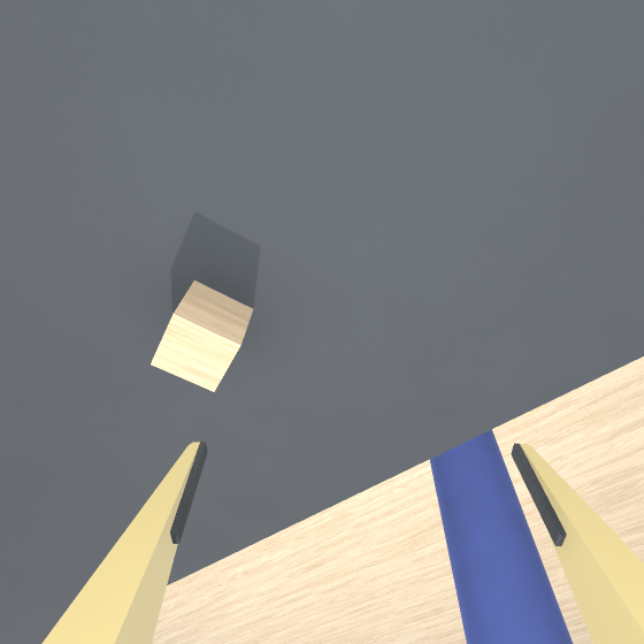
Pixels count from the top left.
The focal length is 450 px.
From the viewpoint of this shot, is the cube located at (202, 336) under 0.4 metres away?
Yes
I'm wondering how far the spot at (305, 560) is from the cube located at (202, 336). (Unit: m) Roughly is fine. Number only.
1.81
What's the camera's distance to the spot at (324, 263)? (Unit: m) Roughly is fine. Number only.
0.21
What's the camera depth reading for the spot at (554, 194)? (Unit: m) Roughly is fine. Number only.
0.19
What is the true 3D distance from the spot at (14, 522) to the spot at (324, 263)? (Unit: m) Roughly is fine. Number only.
0.31
